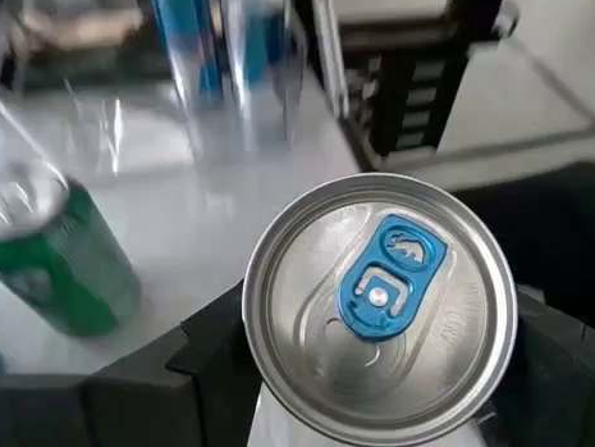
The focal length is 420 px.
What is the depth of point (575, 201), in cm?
54.3
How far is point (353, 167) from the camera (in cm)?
43.2
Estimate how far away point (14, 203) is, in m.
0.218
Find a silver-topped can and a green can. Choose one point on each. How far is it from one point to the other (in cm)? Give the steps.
Silver-topped can: pixel (380, 293), depth ≈ 8.2 cm
Green can: pixel (36, 236), depth ≈ 21.1 cm
Offset in the image plane ≈ 16.3 cm
Depth offset = 21.1 − 8.2 = 12.9 cm
Total distance = √(offset in the image plane² + depth offset²) = √(16.3² + 12.9²) = 20.8 cm
